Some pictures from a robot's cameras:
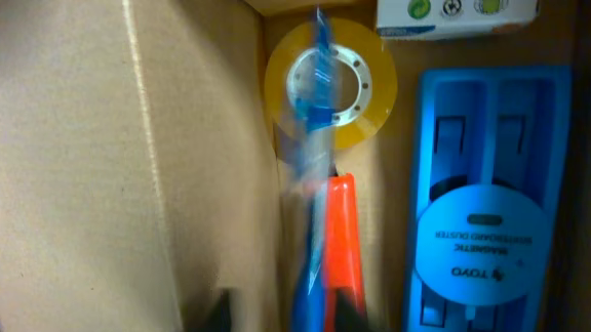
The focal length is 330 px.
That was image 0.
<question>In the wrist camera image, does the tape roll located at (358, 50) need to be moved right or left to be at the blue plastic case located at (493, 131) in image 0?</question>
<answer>right</answer>
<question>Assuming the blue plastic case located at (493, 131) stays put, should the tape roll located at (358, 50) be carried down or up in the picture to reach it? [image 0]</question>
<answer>down</answer>
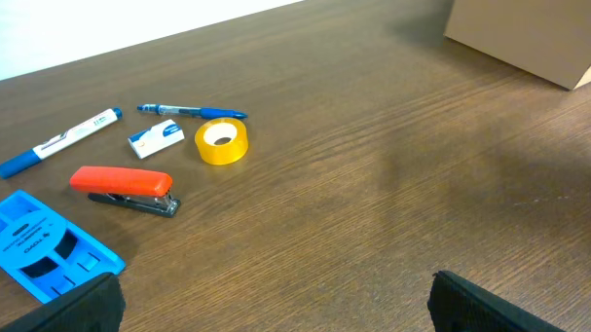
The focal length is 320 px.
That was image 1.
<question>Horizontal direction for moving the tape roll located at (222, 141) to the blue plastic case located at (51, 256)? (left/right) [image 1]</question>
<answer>left</answer>
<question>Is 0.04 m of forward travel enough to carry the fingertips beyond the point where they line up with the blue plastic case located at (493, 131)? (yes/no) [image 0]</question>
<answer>no</answer>
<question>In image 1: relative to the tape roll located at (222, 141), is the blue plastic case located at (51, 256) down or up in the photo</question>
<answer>down</answer>
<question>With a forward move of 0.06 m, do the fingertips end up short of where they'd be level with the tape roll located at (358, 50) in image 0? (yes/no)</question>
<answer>yes</answer>
